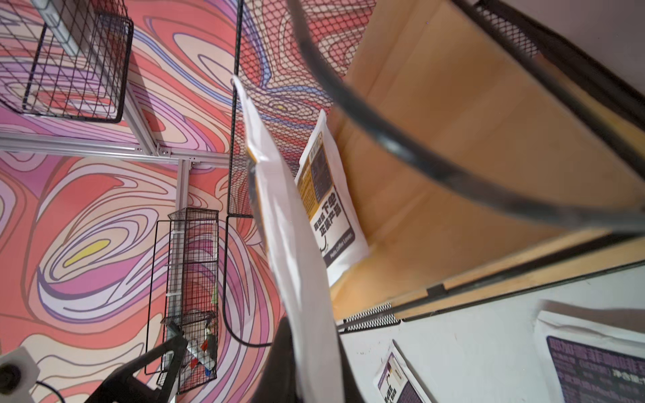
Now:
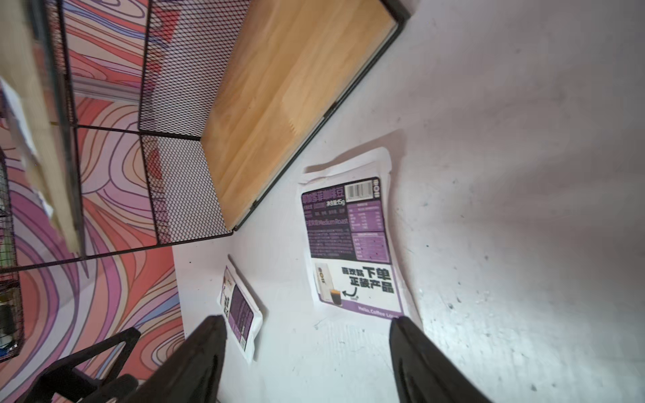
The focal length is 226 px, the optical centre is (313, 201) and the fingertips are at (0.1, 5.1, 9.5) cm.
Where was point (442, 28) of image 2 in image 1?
out of view
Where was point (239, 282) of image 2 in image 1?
[413, 379]
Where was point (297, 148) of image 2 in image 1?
[538, 281]
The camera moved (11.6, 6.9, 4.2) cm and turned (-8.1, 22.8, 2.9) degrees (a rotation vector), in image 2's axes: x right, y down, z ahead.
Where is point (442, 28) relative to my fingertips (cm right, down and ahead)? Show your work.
In image 1: out of view, so can't triangulate
Depth by eye ≈ 13.1 cm
Right of the camera ≈ 7.6 cm
Down from the camera ≈ -9.4 cm
From the fingertips = (right, down, depth) - fingertips = (7.6, -9.4, 13.1) - (0.1, 5.1, 9.5) = (7.5, -14.5, 3.6) cm
Between the fingers? no
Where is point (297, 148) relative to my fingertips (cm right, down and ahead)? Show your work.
In image 1: (538, 281)
Lens distortion: small
Corrected for the turn = (538, 281) rotated by (8.1, -22.8, -2.9) degrees = (403, 226)
Parallax in x = 403 - 297 = 106 px
Pixels from centre = 403 - 313 = 90 px
Depth = (focal length × move right - pixels from centre × move ahead) / parallax = (226 × 11.6 - 90 × 4.2) / 106 = (2621.6 - 378) / 106 = 2243.6 / 106 = 21.2 cm
Right of the camera ≈ -1.5 cm
Down from the camera ≈ -4.6 cm
From the fingertips = (right, down, depth) - fingertips = (-1.5, -4.6, 21.2) - (0.1, 5.1, 9.5) = (-1.6, -9.7, 11.7) cm
Between the fingers? no
